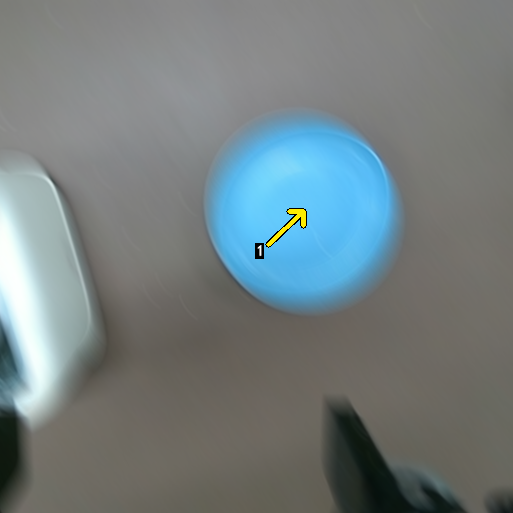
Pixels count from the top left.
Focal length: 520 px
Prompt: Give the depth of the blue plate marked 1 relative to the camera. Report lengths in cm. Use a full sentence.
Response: The distance between the camera and the blue plate marked 1 comes out to 56.6 cm.

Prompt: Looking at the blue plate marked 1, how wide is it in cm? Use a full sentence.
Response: In reality, the blue plate marked 1 is 19.9 cm wide.

